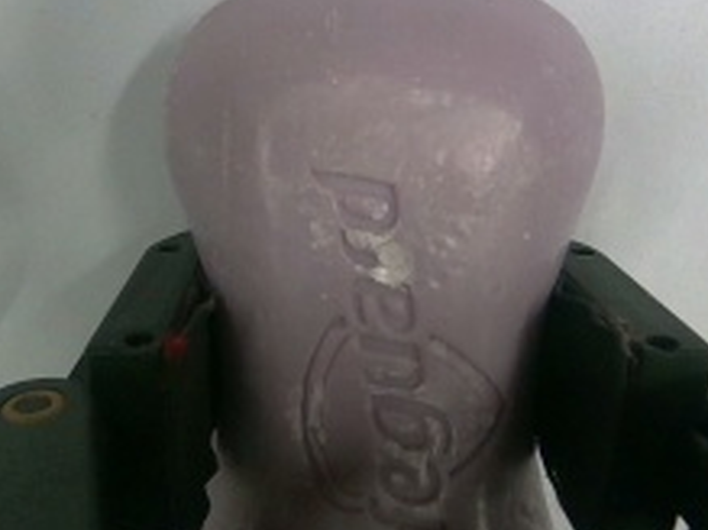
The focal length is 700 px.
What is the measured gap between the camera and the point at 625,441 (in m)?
0.07

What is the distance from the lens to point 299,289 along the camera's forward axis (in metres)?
0.07

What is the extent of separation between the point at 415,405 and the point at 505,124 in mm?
28

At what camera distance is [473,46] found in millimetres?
66

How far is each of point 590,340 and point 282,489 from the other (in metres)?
0.04

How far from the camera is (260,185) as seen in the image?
0.07 meters

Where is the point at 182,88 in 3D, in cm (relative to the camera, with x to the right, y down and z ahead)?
(-1.7, -1.8, 7.0)

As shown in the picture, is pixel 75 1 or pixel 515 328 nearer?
pixel 515 328

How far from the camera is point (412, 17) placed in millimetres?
67

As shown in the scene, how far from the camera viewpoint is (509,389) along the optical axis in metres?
0.07

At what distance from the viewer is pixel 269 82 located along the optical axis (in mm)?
64

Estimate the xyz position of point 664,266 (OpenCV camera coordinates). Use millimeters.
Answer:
(47, 0, 110)

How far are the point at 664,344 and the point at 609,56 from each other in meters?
0.05

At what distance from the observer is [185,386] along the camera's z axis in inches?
2.81

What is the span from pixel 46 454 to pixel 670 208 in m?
0.09

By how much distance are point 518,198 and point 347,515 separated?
3.6 centimetres

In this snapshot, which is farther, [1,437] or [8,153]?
[8,153]

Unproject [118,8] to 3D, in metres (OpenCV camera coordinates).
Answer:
(-0.033, -0.036, 0.095)

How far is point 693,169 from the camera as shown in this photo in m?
0.11

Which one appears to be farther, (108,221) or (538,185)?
(108,221)

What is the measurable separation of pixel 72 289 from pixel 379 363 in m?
0.06
